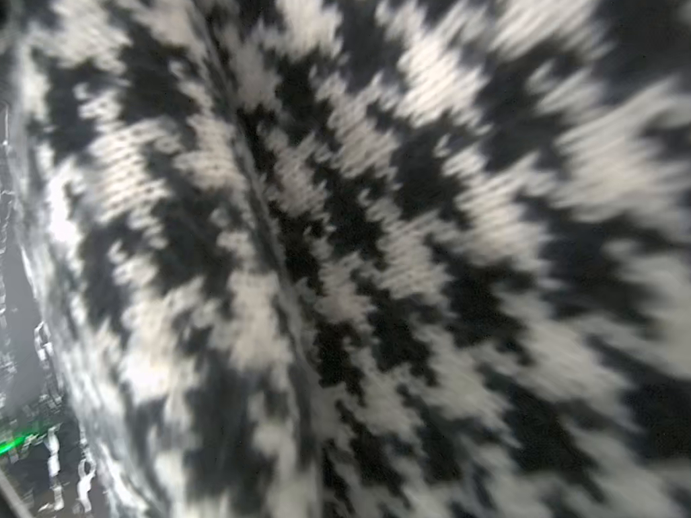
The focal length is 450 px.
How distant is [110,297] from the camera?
0.075m

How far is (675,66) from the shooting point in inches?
3.31

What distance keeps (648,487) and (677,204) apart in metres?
0.053

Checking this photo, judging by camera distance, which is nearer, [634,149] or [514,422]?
[634,149]

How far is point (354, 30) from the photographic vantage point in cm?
10.4

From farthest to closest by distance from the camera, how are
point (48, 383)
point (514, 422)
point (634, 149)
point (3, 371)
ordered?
point (3, 371) > point (48, 383) > point (514, 422) > point (634, 149)

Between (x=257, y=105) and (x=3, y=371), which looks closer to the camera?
(x=257, y=105)

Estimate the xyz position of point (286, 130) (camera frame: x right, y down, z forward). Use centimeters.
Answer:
(-1.7, -3.1, 11.8)

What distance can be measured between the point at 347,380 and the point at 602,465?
0.193ft

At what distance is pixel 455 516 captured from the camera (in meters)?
0.126

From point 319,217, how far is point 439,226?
0.031 meters

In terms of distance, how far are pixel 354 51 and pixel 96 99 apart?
0.057 meters

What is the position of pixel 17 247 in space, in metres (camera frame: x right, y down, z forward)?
(-0.180, -0.006, 0.219)

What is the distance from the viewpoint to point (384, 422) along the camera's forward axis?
0.129 meters

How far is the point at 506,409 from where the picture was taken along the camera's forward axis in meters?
0.111

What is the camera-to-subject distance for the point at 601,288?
0.096m

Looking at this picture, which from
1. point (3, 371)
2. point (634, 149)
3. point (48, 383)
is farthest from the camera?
point (3, 371)

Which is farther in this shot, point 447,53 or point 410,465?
point 410,465

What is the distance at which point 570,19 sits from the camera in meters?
0.088

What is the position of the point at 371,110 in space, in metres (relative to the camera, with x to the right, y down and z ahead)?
(0.005, -0.032, 0.107)

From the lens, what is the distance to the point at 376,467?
133 mm

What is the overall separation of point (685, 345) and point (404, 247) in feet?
0.172

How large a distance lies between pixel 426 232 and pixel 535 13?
43mm
